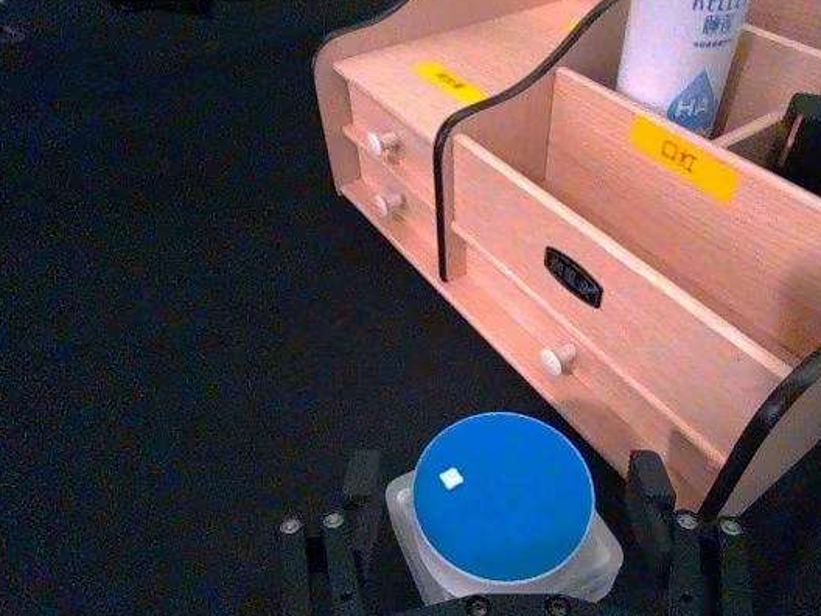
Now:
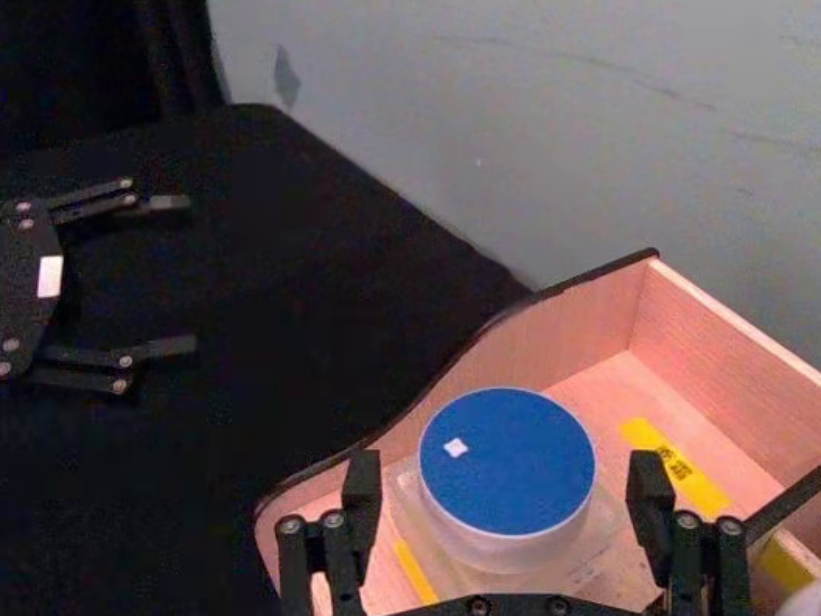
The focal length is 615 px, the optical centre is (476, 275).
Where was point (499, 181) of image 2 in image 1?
out of view
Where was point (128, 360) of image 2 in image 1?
out of view
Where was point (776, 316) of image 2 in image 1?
out of view
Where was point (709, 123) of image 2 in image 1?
out of view
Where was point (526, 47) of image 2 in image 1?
out of view
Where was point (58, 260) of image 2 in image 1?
out of view
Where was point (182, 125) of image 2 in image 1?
out of view
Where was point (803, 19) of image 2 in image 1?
out of view
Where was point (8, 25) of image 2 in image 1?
out of view
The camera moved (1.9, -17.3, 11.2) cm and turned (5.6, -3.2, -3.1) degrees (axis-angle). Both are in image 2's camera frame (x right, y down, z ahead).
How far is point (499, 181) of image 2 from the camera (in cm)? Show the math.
In image 1: out of view, so can't triangulate
Depth ≈ 45.4 cm
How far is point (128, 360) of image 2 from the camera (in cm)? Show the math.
In image 1: out of view, so can't triangulate
Depth ≈ 24.6 cm
